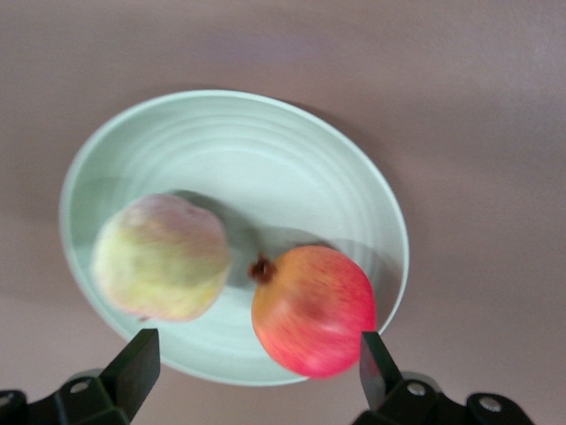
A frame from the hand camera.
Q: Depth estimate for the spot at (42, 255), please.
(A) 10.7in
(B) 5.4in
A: A
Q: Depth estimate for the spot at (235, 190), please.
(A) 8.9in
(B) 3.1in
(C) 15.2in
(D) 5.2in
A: A
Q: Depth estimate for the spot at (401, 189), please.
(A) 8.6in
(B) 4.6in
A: A
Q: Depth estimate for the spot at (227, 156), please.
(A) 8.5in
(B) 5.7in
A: A
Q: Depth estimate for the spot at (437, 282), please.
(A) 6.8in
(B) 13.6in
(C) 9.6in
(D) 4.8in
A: C
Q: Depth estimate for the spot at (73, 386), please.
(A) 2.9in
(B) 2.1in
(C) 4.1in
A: C
